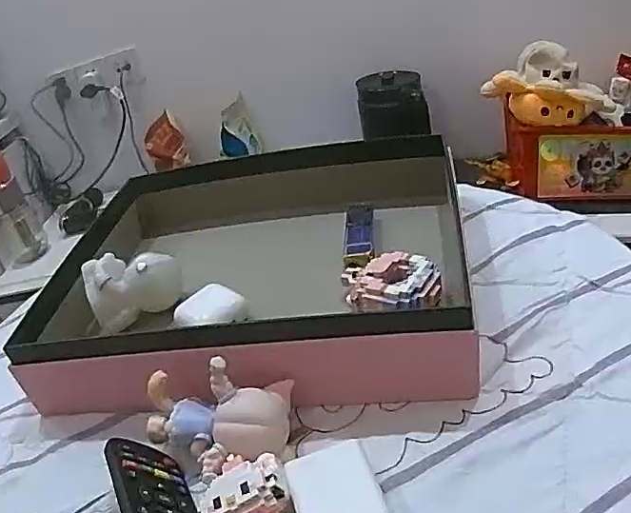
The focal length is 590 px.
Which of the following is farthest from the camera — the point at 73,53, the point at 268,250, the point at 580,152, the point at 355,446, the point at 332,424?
the point at 73,53

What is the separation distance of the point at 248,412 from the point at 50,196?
4.335ft

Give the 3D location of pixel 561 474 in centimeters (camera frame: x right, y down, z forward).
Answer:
(11.6, 9.7, 24.4)

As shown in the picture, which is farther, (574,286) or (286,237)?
(286,237)

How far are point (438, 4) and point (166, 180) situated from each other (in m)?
0.860

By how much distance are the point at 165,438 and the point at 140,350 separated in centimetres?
5.1

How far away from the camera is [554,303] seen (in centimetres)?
34.6

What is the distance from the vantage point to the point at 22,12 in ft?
3.918

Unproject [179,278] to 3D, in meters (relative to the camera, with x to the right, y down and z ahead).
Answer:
(-0.095, 0.014, 0.406)

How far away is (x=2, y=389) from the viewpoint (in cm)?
38.4

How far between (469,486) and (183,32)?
1.194m

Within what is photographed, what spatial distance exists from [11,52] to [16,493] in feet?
4.222

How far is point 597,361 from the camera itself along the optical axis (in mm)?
299

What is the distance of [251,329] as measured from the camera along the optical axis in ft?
0.965

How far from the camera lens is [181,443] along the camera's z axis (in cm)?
29.1

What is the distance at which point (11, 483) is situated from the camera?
0.995 feet

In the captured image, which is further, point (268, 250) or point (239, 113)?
point (239, 113)

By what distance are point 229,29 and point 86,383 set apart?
3.424 feet

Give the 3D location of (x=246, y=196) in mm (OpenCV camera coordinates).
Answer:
(-60, -53, 508)

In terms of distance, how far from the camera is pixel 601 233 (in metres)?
0.404

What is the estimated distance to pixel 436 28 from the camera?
1158 millimetres

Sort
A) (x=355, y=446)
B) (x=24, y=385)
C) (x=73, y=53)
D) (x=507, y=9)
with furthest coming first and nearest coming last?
(x=73, y=53)
(x=507, y=9)
(x=24, y=385)
(x=355, y=446)
